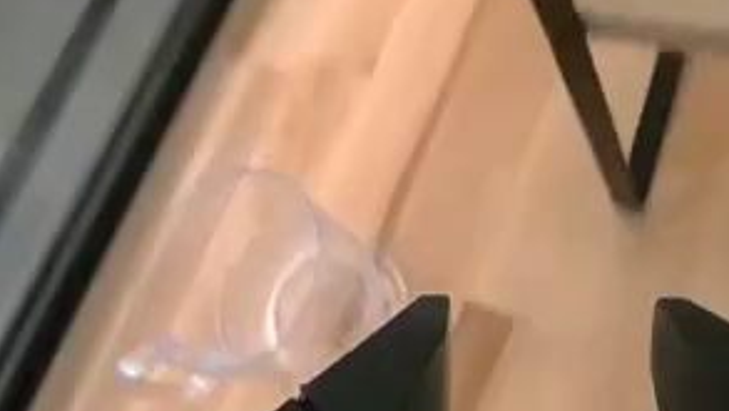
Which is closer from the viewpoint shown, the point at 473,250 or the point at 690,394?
the point at 690,394

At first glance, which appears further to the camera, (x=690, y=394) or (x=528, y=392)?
(x=528, y=392)

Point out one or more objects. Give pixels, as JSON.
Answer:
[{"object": "clear cup", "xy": [262, 295]}]

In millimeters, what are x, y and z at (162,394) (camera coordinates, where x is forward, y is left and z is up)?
(419, 98, -94)

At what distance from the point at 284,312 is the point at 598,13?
9.36 inches

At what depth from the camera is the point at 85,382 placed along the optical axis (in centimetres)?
43.1

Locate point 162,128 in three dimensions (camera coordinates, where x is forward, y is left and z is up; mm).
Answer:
(466, 110, 43)

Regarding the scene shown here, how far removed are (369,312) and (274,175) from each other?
3.74 inches

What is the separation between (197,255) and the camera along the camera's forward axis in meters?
0.434

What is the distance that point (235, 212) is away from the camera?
0.431m

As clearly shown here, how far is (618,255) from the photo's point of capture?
331mm

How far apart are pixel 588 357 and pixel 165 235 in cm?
23.2

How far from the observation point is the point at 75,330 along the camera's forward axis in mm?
449

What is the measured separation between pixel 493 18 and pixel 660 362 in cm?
32.0

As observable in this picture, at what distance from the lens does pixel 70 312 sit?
47.2 centimetres

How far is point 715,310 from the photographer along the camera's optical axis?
0.306 metres

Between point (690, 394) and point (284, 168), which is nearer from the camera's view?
point (690, 394)

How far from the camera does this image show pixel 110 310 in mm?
441
